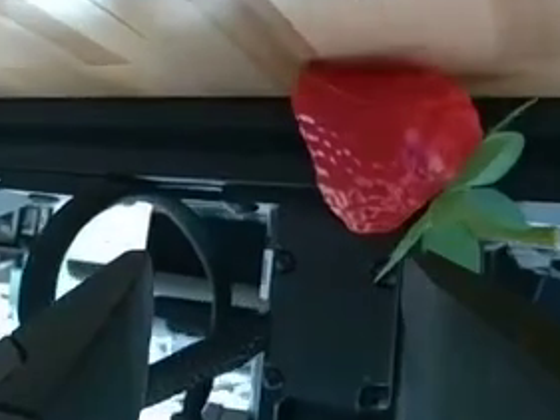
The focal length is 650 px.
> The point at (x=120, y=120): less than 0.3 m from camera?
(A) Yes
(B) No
A
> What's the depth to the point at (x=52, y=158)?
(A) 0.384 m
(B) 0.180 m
B
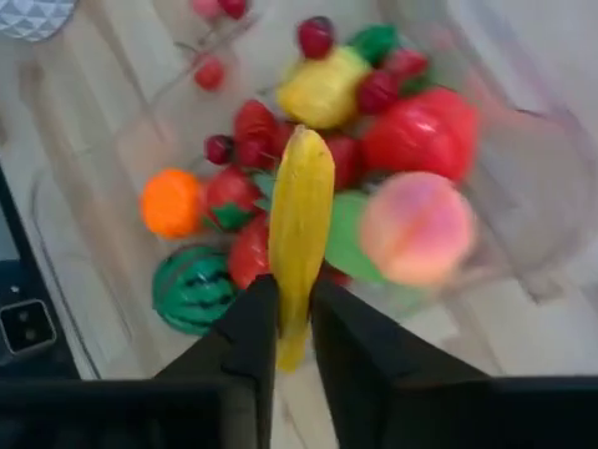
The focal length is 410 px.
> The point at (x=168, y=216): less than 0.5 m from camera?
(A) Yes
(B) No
A
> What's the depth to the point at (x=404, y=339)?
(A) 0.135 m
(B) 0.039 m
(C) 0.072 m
C
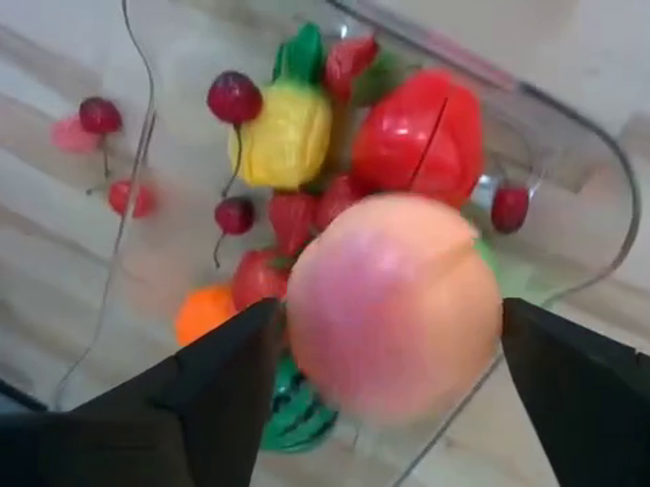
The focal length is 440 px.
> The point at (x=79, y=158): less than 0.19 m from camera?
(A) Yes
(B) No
B
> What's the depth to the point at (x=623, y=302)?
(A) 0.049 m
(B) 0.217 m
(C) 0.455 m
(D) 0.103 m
B
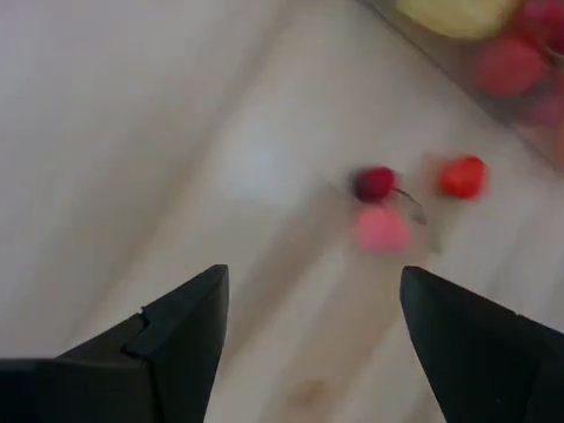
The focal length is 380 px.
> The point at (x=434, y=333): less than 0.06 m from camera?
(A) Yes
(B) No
B
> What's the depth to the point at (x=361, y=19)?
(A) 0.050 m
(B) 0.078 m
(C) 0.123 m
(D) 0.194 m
D
